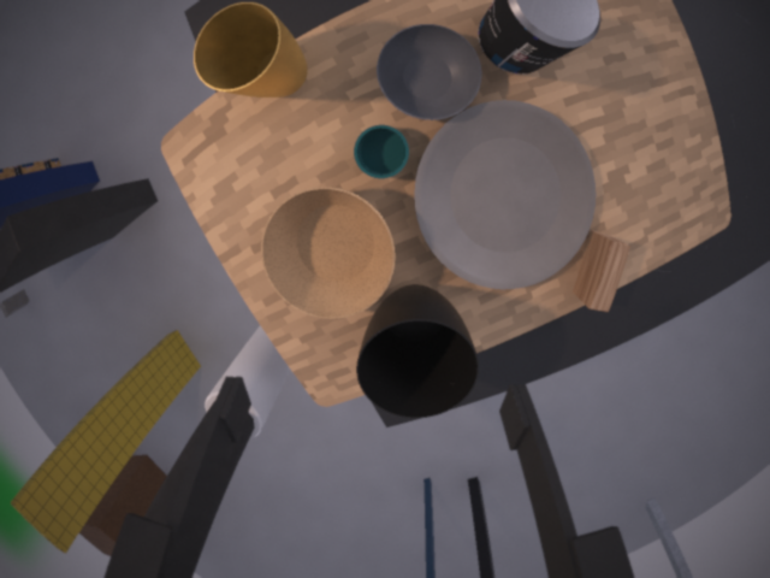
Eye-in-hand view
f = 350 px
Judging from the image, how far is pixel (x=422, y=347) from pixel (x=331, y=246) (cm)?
15 cm.
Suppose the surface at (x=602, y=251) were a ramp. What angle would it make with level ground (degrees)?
89 deg.
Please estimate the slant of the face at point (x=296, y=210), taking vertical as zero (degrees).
30 deg.
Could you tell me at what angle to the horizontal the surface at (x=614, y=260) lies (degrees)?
1 deg.
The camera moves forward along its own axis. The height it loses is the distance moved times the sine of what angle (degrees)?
67 deg.
